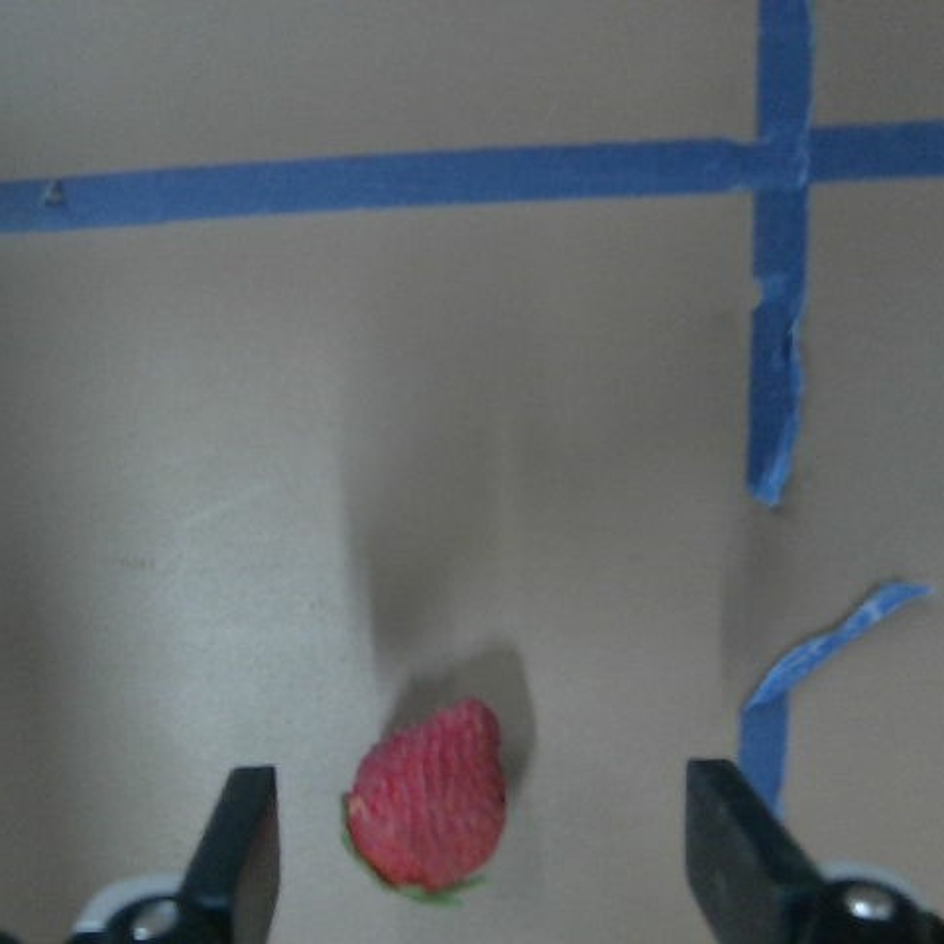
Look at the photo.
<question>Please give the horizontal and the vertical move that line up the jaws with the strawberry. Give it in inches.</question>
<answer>0.4 inches to the left and 0.0 inches down</answer>
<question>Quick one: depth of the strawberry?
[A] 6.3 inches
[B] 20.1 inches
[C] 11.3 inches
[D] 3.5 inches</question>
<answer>A</answer>
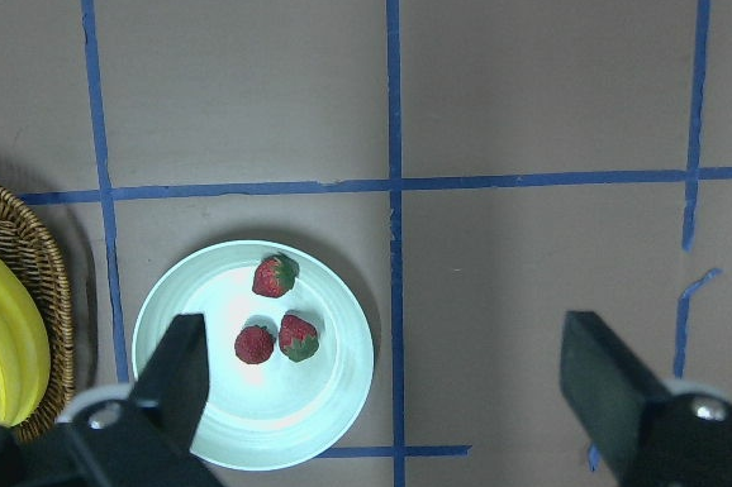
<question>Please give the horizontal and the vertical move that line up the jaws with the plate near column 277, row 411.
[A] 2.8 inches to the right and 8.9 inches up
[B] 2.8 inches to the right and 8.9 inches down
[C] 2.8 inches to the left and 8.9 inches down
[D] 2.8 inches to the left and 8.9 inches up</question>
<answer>C</answer>
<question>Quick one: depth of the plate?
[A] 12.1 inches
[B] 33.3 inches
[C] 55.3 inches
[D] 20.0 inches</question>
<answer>D</answer>
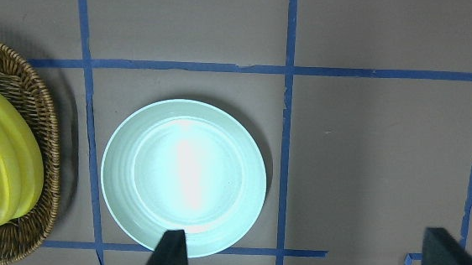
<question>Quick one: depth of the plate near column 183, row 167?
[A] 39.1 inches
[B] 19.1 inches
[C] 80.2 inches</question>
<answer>B</answer>
